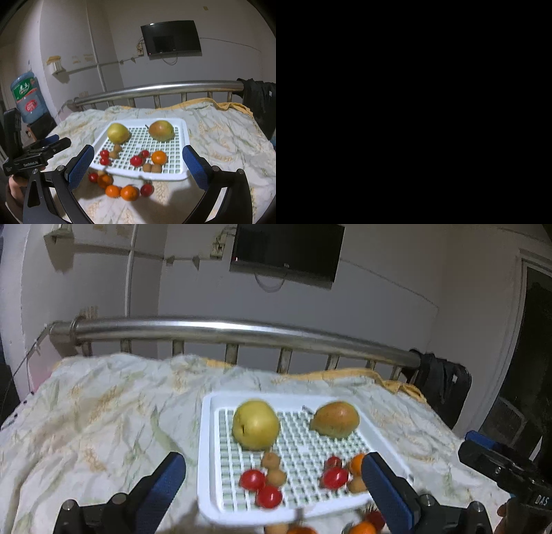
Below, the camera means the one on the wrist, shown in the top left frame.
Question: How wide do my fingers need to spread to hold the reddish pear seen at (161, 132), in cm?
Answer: 8.1cm

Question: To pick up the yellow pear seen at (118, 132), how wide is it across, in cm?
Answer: 7.2cm

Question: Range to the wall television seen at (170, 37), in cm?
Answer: 104.8cm

